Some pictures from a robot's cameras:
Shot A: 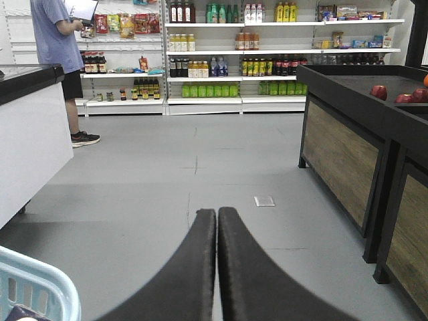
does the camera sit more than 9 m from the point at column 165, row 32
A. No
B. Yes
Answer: A
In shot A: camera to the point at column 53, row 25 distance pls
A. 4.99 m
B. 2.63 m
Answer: B
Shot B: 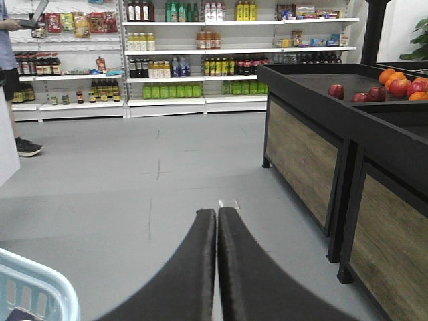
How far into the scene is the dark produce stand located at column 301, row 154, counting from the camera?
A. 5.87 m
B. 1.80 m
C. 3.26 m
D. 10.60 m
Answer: B
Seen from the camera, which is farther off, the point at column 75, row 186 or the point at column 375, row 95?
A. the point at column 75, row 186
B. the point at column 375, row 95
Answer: A
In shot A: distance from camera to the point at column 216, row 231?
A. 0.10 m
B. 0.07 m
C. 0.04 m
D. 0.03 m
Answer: A
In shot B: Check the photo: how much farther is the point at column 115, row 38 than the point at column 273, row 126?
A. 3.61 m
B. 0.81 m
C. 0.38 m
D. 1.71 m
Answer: D
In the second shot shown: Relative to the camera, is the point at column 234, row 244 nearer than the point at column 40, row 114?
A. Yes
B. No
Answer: A
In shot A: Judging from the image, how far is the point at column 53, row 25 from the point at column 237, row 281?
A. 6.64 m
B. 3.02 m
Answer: B
